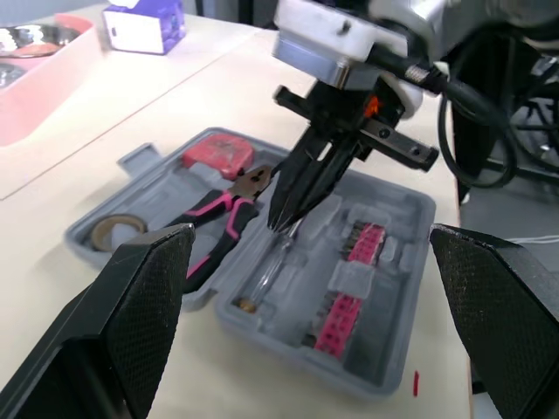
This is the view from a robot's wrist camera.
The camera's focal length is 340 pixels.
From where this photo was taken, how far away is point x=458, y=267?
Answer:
Close to 8.9 cm.
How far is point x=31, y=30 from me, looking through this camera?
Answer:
Estimated at 50.4 cm.
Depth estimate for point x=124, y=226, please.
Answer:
About 26.8 cm from the camera.
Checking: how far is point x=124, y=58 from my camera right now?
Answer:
The depth is 54.7 cm.
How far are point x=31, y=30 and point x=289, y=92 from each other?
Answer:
Around 50.7 cm, point to point.
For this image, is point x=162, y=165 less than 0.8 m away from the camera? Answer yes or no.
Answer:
yes
